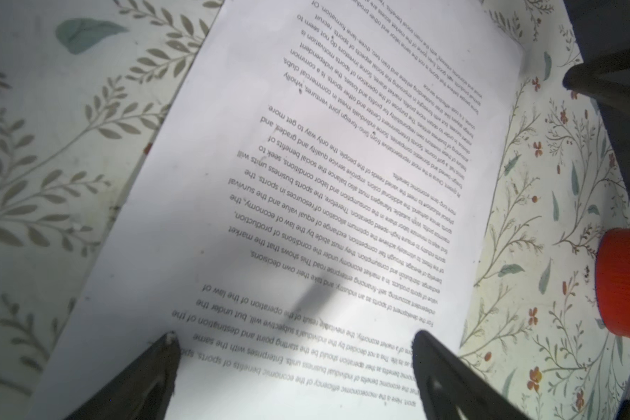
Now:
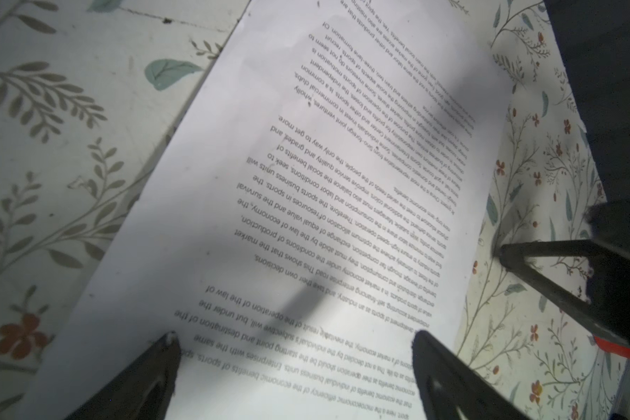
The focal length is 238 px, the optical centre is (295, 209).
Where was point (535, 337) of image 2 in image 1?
[534, 321]
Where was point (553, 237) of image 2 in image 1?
[556, 213]
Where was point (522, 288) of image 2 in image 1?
[519, 268]
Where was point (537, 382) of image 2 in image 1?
[536, 368]
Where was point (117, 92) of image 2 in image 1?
[21, 56]
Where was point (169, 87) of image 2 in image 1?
[88, 51]
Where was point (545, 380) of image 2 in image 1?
[546, 366]
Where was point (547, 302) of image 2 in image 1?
[548, 284]
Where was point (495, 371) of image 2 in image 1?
[487, 358]
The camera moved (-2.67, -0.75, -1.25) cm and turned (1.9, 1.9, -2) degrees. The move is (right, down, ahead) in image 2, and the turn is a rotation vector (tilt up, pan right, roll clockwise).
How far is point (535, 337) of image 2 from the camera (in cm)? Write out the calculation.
Match in image 1: (534, 321)
Lens distortion: small, but non-square pixels can throw off triangulation
Depth ≈ 21.1 cm
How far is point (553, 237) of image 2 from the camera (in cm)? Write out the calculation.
Match in image 1: (556, 213)
Lens distortion: small
Corrected for the turn = (556, 213) rotated by (-1.9, -1.9, 2) degrees = (539, 229)
Parallax in x = 539 - 553 = -14 px
Pixels from centre = 539 - 295 = 244 px
Depth = (focal length * move right - pixels from centre * move ahead) / parallax = (238 * (-2.67) - 244 * (-1.25)) / (-14) = (-635.46 - (-305)) / (-14) = -330.46 / (-14) = 23.6 cm
